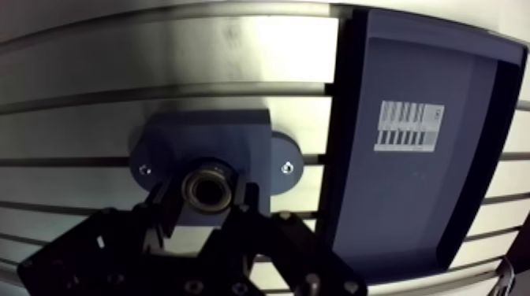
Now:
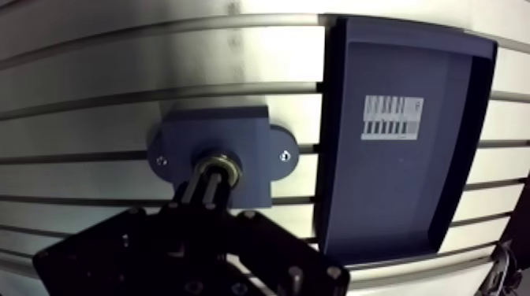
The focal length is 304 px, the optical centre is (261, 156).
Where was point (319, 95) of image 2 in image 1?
[328, 99]
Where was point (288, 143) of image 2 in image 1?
[291, 153]
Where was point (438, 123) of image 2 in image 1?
[457, 134]
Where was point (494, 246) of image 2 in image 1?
[500, 260]
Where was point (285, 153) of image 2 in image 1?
[288, 164]
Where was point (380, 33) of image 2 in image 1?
[405, 29]
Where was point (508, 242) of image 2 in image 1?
[514, 255]
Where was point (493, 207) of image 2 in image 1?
[504, 221]
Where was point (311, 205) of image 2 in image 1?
[314, 220]
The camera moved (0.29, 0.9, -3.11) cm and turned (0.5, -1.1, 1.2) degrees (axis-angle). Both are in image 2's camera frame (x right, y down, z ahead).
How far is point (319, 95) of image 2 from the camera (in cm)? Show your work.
In image 1: (328, 99)
Lens distortion: small
With the camera's turn undone = (328, 99) rotated by (-0.5, 1.1, -1.2) degrees = (333, 100)
Disparity in x = 333 - 319 = 14 px
Pixels from centre = 333 - 261 = 72 px
Depth = (focal length × move right - pixels from centre × move ahead) / disparity = (304 × 0.29 - 72 × (-3.11)) / 14 = (88.16 - (-223.92)) / 14 = 312.08 / 14 = 22.3 cm
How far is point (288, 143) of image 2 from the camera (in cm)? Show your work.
In image 1: (291, 153)
Lens distortion: small
With the camera's turn undone = (291, 153) rotated by (-0.5, 1.1, -1.2) degrees = (297, 155)
Disparity in y = 155 - 143 = 12 px
Pixels from centre = 155 - 156 = -1 px
Depth = (focal length × move down - pixels from centre × move ahead) / disparity = (304 × 0.9 - (-1) × (-3.11)) / 12 = (273.6 - 3.11) / 12 = 270.49 / 12 = 22.5 cm
